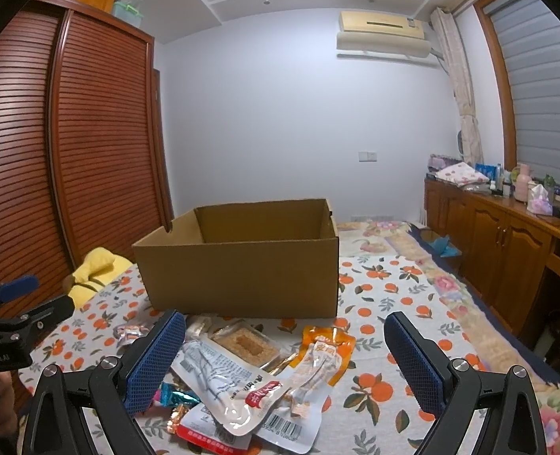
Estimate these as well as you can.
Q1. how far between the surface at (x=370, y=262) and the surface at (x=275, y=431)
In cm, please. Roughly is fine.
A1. 38 centimeters

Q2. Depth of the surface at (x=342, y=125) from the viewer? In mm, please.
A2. 2005 millimeters

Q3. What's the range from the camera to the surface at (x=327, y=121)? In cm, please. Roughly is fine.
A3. 201 centimeters

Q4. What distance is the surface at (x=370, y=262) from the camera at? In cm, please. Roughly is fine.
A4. 47 centimeters

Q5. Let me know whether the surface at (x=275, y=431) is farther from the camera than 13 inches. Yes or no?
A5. no

